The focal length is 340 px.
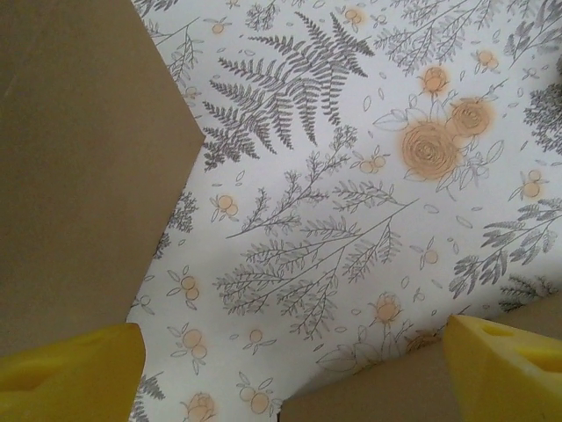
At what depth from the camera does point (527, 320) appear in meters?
0.210

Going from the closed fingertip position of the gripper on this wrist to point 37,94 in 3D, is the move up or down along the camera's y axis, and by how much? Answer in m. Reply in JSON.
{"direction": "up", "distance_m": 0.068}

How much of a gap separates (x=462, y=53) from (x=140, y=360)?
0.974ft

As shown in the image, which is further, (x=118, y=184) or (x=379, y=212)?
(x=379, y=212)

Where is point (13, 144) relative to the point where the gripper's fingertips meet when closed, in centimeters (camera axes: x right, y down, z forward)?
(-7.8, -5.3, 0.2)

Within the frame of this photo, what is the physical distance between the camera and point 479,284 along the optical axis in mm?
235

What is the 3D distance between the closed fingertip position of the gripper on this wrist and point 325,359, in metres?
0.151

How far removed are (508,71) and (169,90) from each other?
0.828 ft

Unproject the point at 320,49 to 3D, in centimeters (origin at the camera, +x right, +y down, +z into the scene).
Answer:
(2.9, -12.6, 26.6)

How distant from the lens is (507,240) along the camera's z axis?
0.239m

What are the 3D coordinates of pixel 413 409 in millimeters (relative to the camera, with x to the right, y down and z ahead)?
(72, 110, 188)

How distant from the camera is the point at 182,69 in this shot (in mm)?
265

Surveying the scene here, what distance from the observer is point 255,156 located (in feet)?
0.828

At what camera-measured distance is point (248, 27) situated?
270 mm

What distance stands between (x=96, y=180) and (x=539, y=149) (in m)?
0.290

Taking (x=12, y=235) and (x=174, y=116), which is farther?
(x=174, y=116)

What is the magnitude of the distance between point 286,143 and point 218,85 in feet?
0.232

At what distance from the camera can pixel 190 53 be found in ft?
0.876

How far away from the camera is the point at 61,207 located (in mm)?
126

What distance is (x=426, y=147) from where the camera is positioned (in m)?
0.252

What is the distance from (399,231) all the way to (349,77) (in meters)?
0.123

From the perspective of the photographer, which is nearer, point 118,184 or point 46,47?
point 46,47

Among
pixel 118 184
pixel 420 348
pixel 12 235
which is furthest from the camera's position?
pixel 420 348

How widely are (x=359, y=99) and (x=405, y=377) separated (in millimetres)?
193

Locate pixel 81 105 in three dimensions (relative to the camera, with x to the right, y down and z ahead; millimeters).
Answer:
(-70, -37, 116)

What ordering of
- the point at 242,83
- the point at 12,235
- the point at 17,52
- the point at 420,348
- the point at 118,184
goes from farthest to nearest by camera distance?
the point at 242,83, the point at 420,348, the point at 118,184, the point at 12,235, the point at 17,52

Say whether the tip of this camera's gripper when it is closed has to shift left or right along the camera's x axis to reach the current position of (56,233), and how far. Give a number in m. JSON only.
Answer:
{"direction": "left", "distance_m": 0.088}
